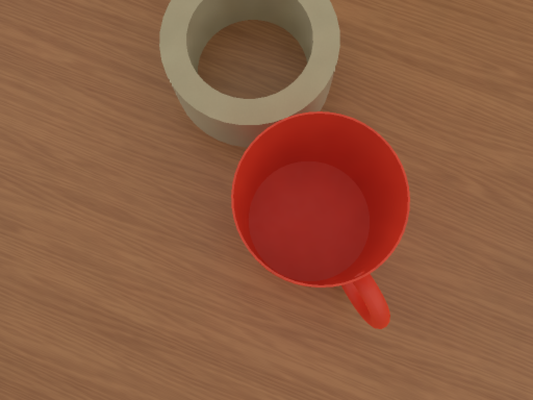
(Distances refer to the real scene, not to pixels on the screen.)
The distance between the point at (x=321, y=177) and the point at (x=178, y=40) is 4.9 inches.
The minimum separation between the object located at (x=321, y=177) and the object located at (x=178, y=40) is 0.5 inches.
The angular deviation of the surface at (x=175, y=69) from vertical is 90°.
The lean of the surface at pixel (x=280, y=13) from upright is 0°.
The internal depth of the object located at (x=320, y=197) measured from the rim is 3.3 inches.
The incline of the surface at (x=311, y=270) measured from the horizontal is 0°.
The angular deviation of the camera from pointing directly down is 10°.
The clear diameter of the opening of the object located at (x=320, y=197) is 3.4 inches.
